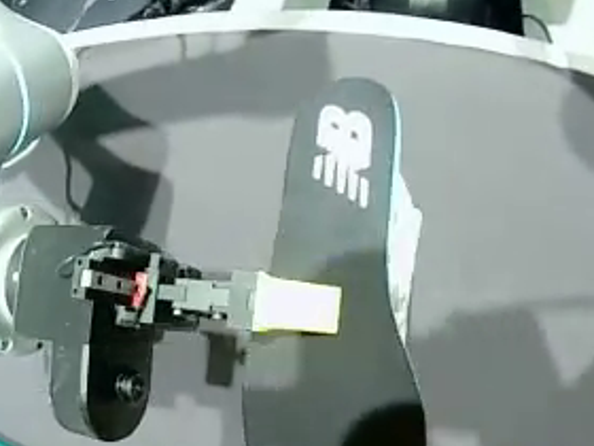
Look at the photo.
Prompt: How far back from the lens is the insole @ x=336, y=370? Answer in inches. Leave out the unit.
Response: 7.9

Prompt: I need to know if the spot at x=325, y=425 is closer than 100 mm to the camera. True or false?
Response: false

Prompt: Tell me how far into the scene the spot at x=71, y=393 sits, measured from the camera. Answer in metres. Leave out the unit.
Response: 0.196

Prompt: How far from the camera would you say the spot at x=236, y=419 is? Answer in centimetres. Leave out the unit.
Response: 42.5

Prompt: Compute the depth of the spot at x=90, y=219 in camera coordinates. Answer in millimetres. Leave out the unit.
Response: 536

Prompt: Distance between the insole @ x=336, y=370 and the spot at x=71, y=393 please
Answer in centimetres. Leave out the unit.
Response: 13.6

